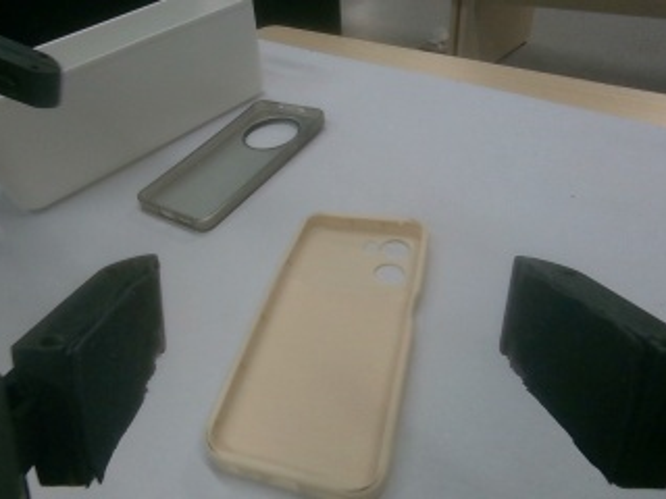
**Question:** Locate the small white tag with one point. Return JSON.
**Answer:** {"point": null}

**Question:** Compute the depth of the point at (390, 90) in camera coordinates. Use millimetres. Return JSON.
**Answer:** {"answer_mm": 443}

**Question:** In this image, which is closer: the point at (381, 40) or the point at (629, 437)? Return JSON.
**Answer:** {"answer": "point at (629, 437)"}

**Question:** At which pixel can you see a beige case, and how far away, in millimetres? Return JSON.
**Answer:** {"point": [325, 360], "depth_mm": 228}

